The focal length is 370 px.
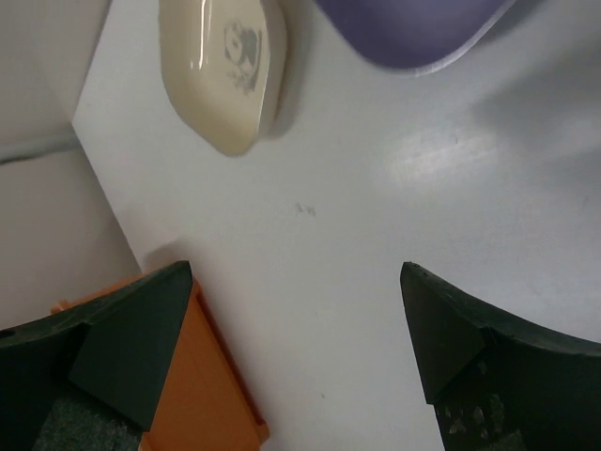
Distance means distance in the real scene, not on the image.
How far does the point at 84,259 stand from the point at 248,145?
615 millimetres

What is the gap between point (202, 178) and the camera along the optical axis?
1.426 ft

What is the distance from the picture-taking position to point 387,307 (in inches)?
11.93

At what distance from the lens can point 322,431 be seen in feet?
1.509

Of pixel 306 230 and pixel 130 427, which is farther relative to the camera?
pixel 306 230

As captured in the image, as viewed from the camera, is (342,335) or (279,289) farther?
(279,289)

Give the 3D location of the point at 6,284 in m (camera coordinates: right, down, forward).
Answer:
(-0.551, 0.112, 0.663)

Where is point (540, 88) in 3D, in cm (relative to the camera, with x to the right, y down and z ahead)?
(11.3, -6.5, 17.7)

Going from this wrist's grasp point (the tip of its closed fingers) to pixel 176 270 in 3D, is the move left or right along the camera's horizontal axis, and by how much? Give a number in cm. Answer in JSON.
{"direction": "left", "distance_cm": 4.2}

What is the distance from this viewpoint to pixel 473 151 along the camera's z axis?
0.689 feet

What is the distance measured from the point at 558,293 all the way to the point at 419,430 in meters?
0.199

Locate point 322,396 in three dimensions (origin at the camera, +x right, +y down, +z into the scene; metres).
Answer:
(0.016, 0.202, 0.428)

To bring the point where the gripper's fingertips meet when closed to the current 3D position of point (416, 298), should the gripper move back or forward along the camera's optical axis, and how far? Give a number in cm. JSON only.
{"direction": "back", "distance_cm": 2.0}

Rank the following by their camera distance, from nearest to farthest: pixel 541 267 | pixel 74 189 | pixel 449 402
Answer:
pixel 449 402, pixel 541 267, pixel 74 189

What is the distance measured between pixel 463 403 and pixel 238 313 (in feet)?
1.436

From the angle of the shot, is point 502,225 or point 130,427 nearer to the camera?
point 130,427

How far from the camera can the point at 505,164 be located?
201mm

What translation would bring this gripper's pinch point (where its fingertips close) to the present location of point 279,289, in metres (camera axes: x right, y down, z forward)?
(-0.027, 0.055, 0.257)

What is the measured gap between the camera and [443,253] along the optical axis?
0.248 metres

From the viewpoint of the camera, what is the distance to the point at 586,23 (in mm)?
158

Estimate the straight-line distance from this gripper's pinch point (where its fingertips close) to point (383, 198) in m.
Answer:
0.136

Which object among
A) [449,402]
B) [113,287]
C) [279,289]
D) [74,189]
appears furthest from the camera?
[74,189]

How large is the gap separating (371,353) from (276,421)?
0.972 feet

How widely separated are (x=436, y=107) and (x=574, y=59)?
68mm

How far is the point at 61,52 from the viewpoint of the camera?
0.496 metres

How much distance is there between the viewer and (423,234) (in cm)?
25.3

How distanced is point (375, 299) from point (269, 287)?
5.82 inches
